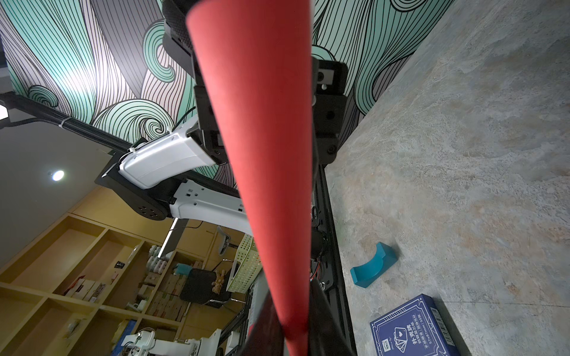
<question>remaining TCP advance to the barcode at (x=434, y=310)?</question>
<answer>About 7.6 centimetres along the axis.</answer>
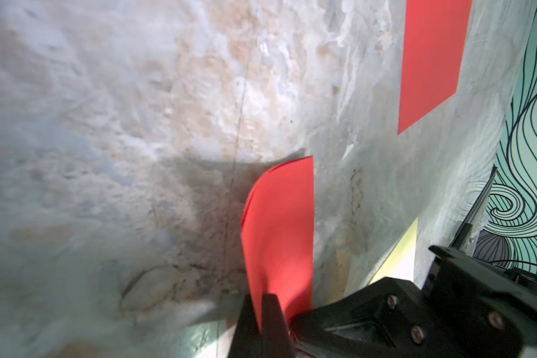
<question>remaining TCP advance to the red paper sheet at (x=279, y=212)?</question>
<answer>About 1.7 centimetres along the axis.</answer>
